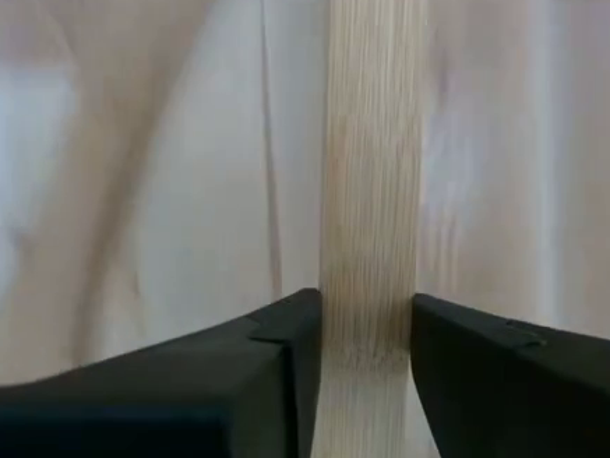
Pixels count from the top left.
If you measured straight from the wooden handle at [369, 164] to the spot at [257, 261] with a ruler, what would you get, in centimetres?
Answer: approx. 5.2cm
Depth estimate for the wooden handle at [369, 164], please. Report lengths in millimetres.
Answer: approx. 100mm
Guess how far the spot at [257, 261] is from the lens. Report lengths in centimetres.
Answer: approx. 13.6cm
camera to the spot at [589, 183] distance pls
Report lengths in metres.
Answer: approx. 0.136m
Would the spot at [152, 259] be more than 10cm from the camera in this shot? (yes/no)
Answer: yes
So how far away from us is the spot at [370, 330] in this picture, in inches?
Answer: approx. 4.0in
